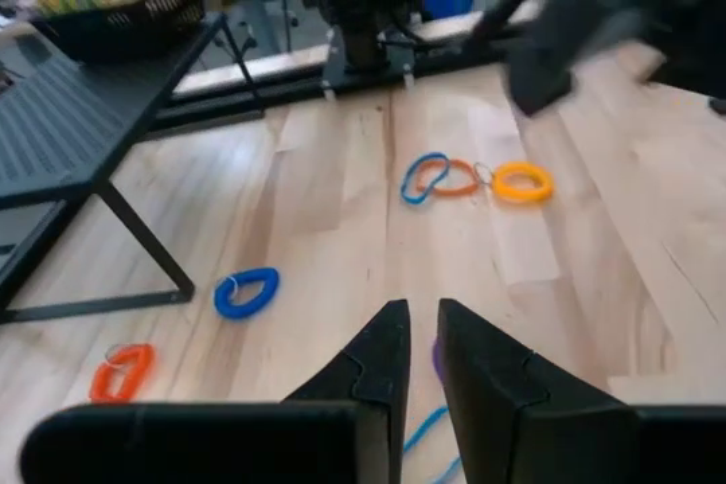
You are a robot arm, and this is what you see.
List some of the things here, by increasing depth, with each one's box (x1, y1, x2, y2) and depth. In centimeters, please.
1. orange rubber band: [89, 344, 155, 403]; 34.3 cm
2. blue rubber band: [214, 268, 280, 320]; 36.7 cm
3. orange rubber band: [492, 163, 554, 202]; 37.4 cm
4. black basket: [32, 0, 204, 63]; 41.5 cm

